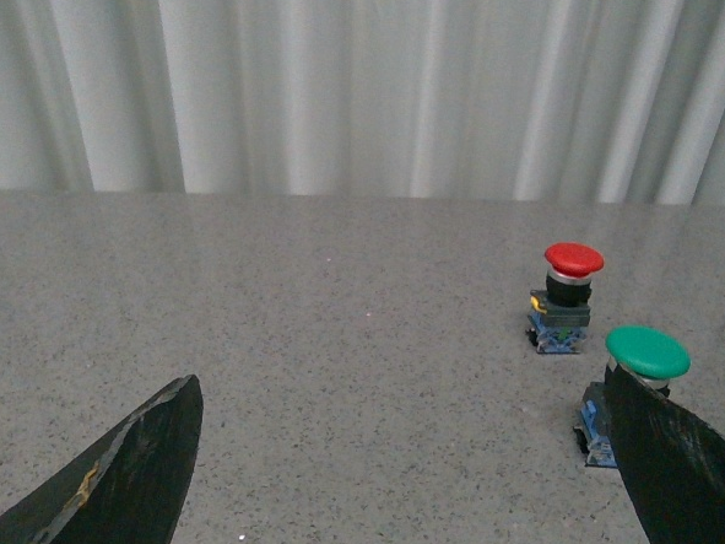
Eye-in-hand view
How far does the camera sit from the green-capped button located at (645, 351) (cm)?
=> 24.5 centimeters.
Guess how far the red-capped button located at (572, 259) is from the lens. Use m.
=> 0.334 meters.
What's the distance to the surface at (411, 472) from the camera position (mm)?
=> 268 millimeters.
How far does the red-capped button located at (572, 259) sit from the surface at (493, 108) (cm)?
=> 35.5 centimeters.
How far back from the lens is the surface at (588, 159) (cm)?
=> 66.0 centimeters.
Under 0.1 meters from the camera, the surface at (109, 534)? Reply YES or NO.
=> YES.
